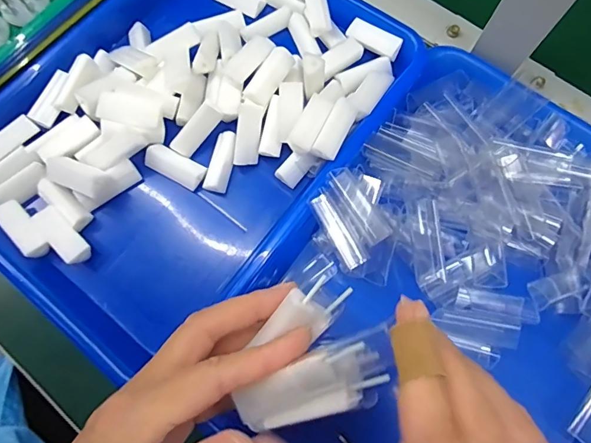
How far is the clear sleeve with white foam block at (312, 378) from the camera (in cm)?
21.0
